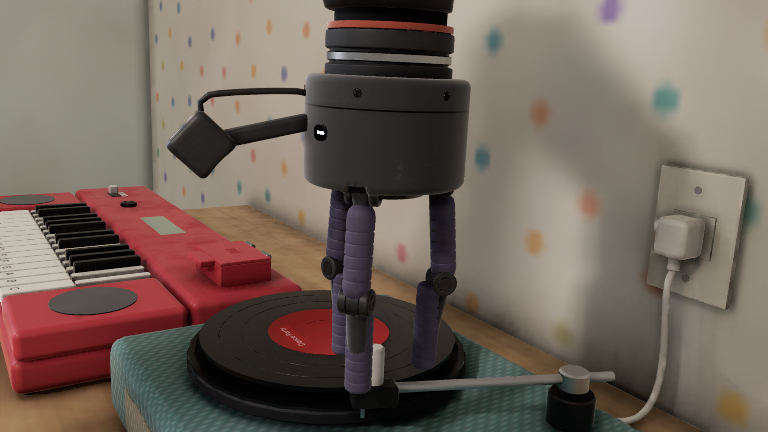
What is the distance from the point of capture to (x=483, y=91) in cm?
72.7

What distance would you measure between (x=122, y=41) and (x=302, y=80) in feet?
2.968

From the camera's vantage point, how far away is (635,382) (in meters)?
0.593

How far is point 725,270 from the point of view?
0.510 m

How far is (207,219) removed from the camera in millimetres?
1168

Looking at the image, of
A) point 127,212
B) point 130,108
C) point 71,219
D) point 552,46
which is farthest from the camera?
point 130,108

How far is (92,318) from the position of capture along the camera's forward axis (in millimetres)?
559

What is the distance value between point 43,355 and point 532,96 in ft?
1.594

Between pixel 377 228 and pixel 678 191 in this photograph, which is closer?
pixel 678 191

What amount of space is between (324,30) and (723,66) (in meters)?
0.624

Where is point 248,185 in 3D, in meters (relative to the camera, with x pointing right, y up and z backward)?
(-0.256, 0.058, -1.300)

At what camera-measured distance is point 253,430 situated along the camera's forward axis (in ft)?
1.272

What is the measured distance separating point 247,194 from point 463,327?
69.1cm

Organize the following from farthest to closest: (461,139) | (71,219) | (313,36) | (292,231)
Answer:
(292,231) → (313,36) → (71,219) → (461,139)

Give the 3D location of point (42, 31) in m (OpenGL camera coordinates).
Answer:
(-0.824, 0.445, -1.660)

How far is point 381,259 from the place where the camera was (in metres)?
0.923

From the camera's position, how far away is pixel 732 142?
0.504 metres

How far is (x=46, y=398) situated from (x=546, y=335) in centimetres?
44.8

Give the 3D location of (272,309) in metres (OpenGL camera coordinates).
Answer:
(-0.083, -0.070, -0.515)

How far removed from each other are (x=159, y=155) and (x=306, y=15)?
0.899m

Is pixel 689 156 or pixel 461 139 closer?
pixel 461 139

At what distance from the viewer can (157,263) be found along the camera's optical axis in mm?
704

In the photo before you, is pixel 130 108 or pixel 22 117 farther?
pixel 130 108
